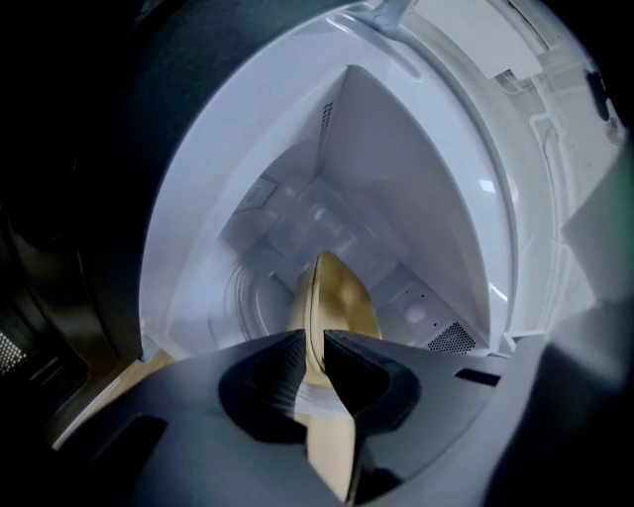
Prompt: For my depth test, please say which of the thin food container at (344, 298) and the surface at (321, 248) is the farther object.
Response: the surface at (321, 248)

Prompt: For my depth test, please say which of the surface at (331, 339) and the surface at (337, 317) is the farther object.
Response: the surface at (337, 317)

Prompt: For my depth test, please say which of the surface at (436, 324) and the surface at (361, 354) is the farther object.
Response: the surface at (436, 324)

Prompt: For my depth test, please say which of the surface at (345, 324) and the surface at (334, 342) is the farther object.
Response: the surface at (345, 324)

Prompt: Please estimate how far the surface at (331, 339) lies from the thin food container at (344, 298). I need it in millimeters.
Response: 106mm

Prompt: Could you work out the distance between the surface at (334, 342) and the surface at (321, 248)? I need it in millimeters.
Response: 250mm

